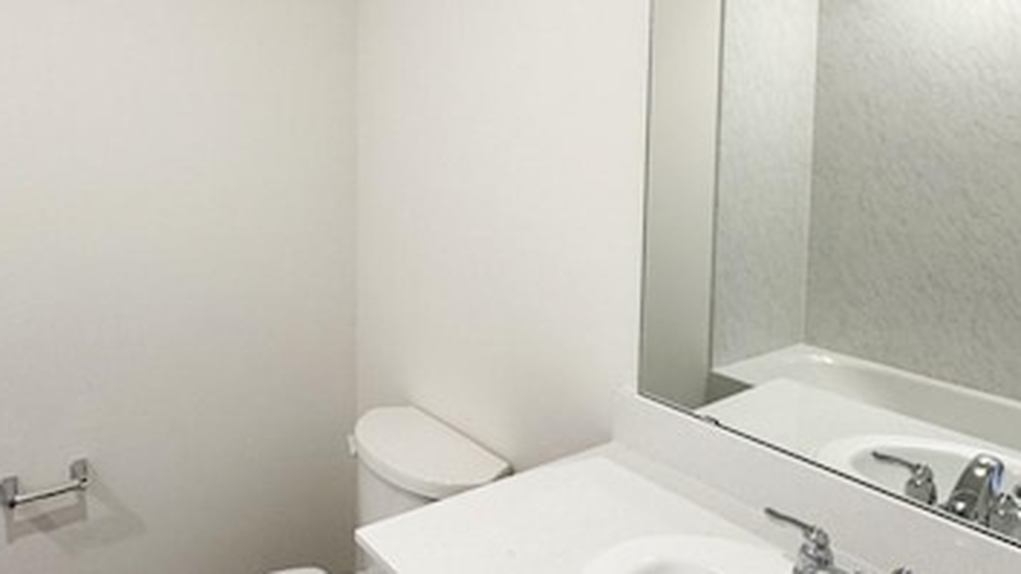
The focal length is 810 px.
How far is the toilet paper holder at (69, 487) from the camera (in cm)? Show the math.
Edges: (0, 496), (90, 473)
Real span ≈ 20.8 cm
Span in pixels = √((90 - 0)² + (496 - 473)²) = 93 px
Distance = focal length · real span / span in pixels = 810 · 20.8 / 93 = 181.2 cm
